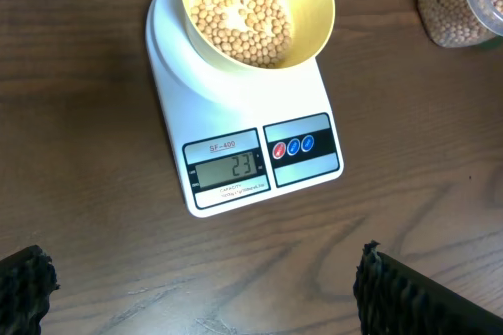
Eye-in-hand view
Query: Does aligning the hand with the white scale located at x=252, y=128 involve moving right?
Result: yes
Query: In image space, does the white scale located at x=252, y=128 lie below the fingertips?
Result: no
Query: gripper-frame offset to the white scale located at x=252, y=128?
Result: 0.039 m right, then 0.029 m down, then 0.190 m forward
